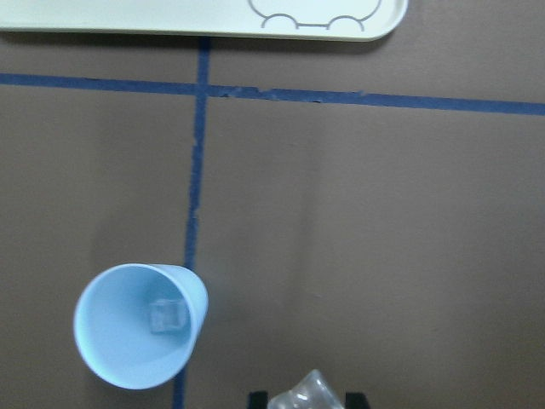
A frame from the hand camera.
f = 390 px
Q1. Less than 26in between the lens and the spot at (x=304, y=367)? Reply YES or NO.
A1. YES

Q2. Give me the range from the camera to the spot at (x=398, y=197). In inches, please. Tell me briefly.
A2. Approximately 12.7in.

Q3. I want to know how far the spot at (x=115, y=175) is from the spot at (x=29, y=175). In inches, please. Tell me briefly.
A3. Around 3.0in, point to point.

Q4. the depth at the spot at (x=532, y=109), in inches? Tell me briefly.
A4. Close to 12.6in.

